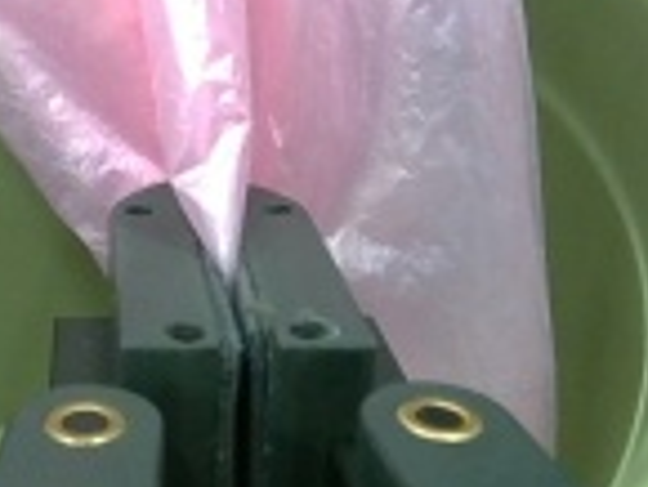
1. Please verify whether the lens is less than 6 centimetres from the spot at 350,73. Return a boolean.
False
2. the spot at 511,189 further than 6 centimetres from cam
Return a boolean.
True
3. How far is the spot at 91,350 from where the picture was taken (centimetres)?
Around 8.8 centimetres
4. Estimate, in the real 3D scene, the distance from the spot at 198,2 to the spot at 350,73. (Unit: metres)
Around 0.025 metres
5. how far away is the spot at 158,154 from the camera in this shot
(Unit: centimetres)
Around 12.1 centimetres
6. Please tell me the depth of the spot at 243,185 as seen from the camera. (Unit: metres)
Around 0.100 metres
